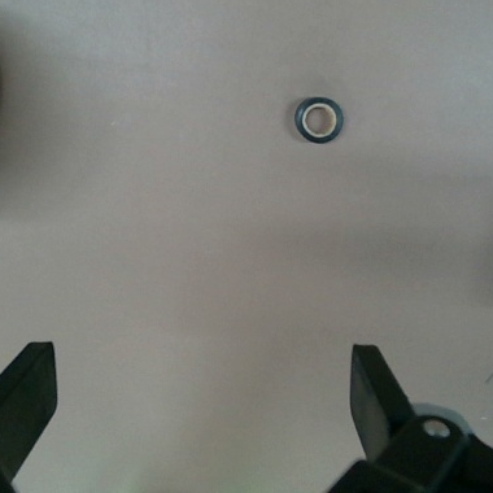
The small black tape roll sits forty-five centimetres from the gripper's fingertips.
